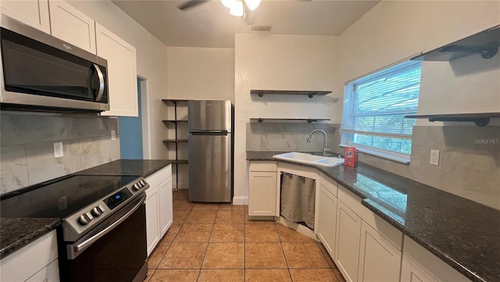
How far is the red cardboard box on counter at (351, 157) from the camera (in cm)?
217.4
